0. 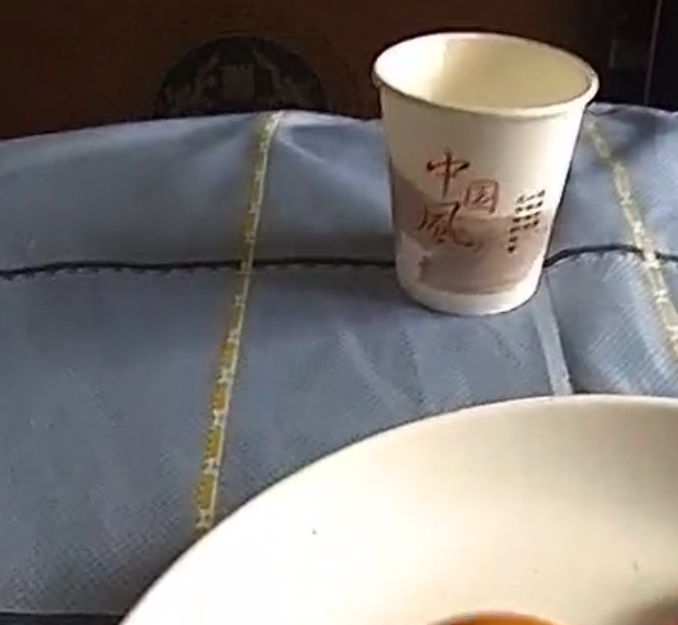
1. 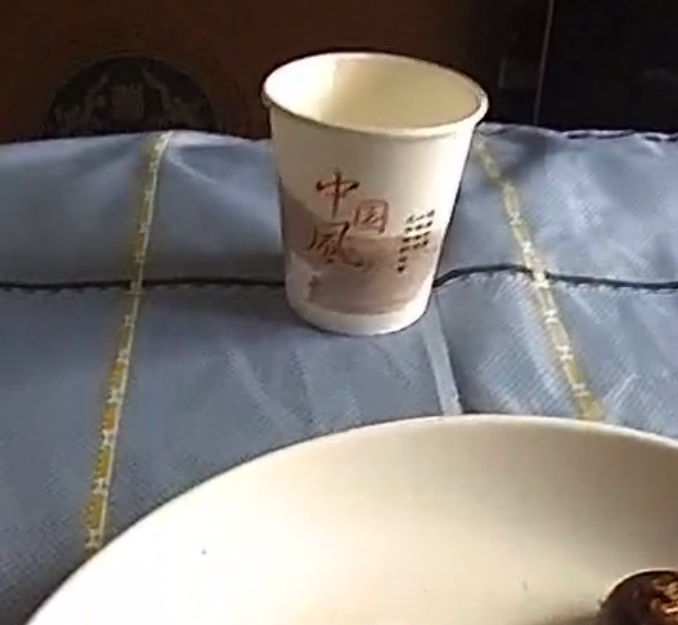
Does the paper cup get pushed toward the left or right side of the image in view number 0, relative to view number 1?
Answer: right
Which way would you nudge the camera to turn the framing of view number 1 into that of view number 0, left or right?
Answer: left
